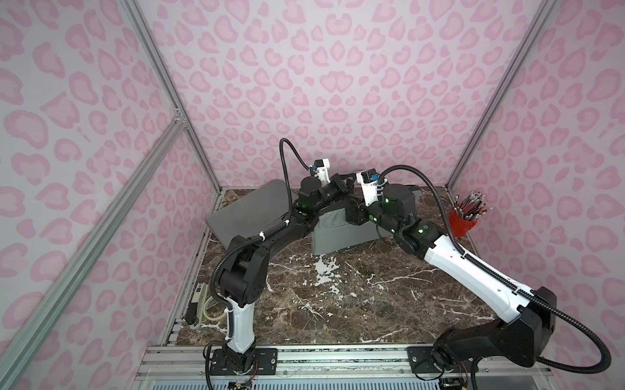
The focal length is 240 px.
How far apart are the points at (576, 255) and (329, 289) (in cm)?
72.9
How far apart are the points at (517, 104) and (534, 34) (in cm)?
20.2
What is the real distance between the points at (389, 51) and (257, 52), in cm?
44.0
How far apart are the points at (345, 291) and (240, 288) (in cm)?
47.9
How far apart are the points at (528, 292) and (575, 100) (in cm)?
59.8
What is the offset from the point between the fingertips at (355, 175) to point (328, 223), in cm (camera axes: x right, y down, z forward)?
-9.3, 16.1, -4.4
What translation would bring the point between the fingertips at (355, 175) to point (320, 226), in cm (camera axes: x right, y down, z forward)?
-12.0, 17.3, -3.8
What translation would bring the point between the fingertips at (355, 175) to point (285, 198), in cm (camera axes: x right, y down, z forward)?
-22.0, 8.5, -12.8
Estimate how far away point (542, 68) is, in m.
0.75
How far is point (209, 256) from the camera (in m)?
1.00
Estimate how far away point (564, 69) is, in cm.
68.6
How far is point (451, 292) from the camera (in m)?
0.89
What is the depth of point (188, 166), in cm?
103.2
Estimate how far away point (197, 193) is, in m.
1.11
